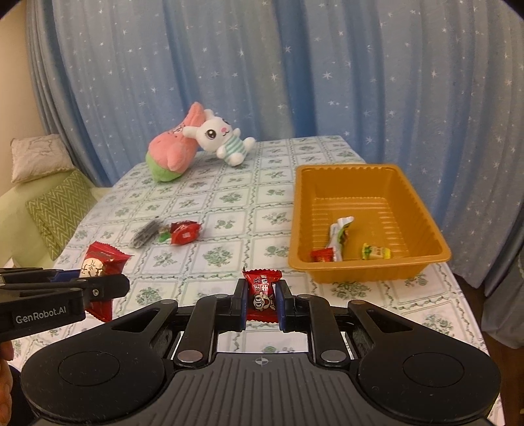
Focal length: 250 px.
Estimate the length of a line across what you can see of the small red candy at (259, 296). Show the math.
Actual size ≈ 2.9 cm
Opposite edges: (258, 321), (262, 269)
Apparent size = √((262 - 258)² + (321 - 269)²) = 52 px
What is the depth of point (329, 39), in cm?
60.9
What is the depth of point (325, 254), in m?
0.34
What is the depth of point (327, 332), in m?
0.07
